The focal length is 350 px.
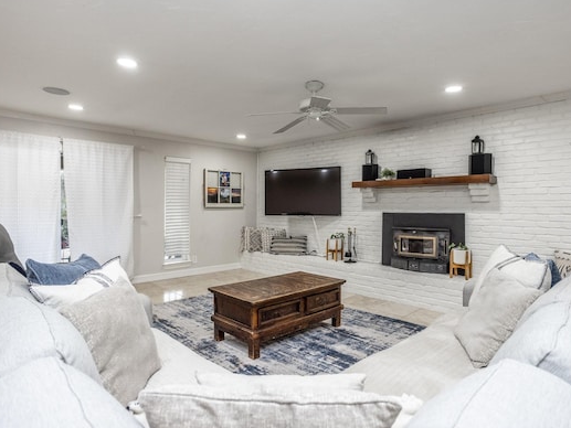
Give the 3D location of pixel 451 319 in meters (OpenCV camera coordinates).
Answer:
(1.15, 0.73, 2.44)

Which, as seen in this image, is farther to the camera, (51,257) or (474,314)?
(51,257)

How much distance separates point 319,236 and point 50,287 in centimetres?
484

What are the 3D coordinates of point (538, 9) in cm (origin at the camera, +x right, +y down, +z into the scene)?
(149, -121, 207)

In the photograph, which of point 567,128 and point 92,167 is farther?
point 92,167

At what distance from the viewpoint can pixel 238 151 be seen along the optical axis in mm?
6730

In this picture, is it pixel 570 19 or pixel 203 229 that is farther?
pixel 203 229

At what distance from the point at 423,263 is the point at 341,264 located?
1176mm

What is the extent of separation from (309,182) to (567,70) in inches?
144

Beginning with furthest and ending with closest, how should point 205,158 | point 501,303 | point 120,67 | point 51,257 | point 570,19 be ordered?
1. point 205,158
2. point 51,257
3. point 120,67
4. point 570,19
5. point 501,303

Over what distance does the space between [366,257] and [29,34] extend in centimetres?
461

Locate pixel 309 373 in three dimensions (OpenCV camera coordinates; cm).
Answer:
(18, 115, 254)

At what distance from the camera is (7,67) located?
292 cm

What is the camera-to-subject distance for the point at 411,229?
474cm

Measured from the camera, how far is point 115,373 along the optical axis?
4.29 feet

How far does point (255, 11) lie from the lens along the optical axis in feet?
6.87

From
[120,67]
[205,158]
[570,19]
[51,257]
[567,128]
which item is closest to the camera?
[570,19]

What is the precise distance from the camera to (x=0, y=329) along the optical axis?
864mm

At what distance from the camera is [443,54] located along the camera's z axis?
2.69 metres

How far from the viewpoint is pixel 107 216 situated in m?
5.02

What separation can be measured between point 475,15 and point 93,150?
15.5ft

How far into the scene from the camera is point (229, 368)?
103 inches

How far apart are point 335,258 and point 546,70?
348 centimetres
